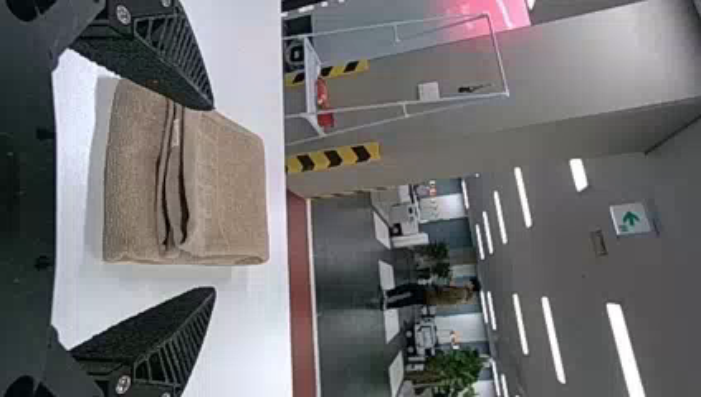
Operator: Where along the depth axis is the surface at (x=632, y=258), counting from the camera?
Robot: 3.04 metres
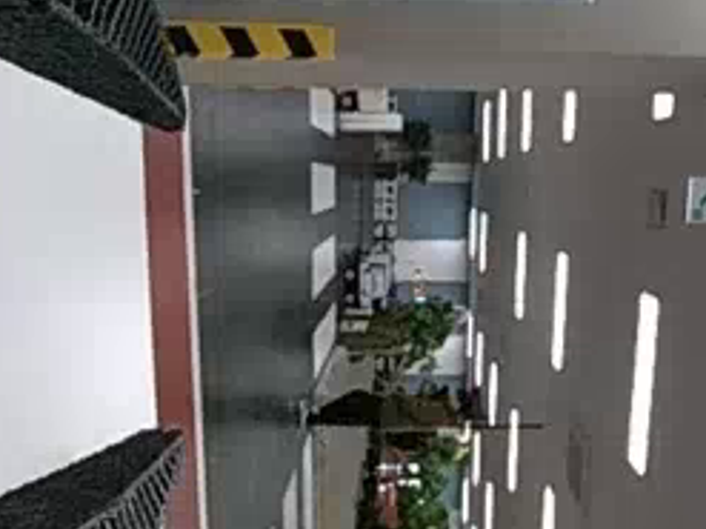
Operator: Where along the depth axis is the surface at (x=250, y=112), counting from the camera?
Robot: 4.28 metres
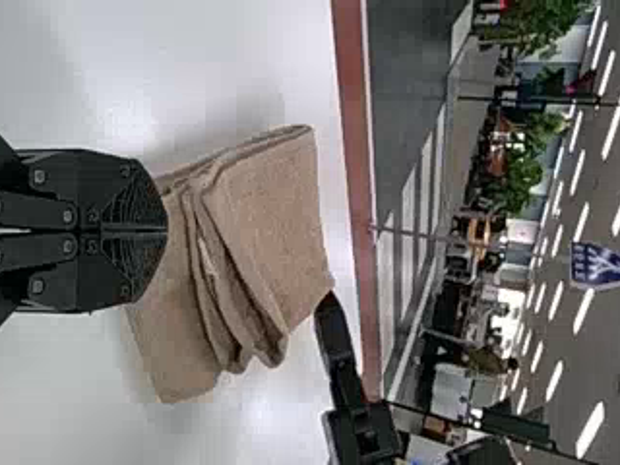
Operator: Where along the depth axis is the surface at (x=272, y=59), counting from the camera?
Robot: 0.40 metres
